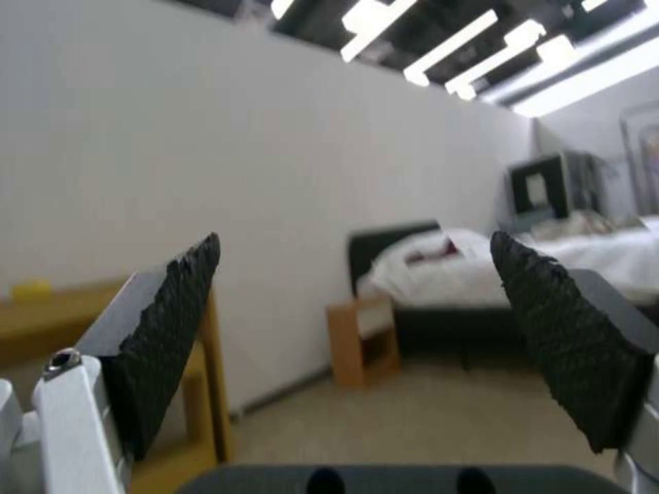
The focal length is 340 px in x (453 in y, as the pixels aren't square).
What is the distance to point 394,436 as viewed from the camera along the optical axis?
1.646 meters

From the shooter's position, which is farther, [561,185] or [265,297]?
[561,185]

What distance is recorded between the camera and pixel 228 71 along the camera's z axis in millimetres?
2419

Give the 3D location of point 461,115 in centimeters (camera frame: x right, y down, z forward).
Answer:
(171.6, -130.1, 441.7)

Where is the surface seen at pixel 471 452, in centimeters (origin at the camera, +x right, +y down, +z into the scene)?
(59.1, 64.8, 140.5)

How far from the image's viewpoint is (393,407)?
195.1 cm

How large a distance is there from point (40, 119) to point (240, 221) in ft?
3.765

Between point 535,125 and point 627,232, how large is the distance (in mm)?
5184

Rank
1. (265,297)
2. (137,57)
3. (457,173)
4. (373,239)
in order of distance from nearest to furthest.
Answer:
1. (137,57)
2. (265,297)
3. (373,239)
4. (457,173)

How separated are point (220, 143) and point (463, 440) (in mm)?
2000

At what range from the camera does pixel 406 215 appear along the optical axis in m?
3.554

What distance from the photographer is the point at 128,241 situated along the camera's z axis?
195.0 centimetres

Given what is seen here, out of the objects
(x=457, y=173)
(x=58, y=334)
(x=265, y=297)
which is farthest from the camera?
(x=457, y=173)

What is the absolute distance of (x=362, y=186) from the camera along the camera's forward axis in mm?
3183

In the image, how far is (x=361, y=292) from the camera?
9.334 feet

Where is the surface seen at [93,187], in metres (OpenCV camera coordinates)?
(-1.327, -0.249, 1.861)

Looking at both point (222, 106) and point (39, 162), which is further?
point (222, 106)

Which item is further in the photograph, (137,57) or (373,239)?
(373,239)

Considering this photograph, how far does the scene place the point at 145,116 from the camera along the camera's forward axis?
6.739 feet

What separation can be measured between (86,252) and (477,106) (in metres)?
4.634

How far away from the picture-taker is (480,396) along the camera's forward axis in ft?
6.105

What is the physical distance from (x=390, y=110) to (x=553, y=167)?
2778 millimetres

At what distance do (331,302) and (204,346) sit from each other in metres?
1.267
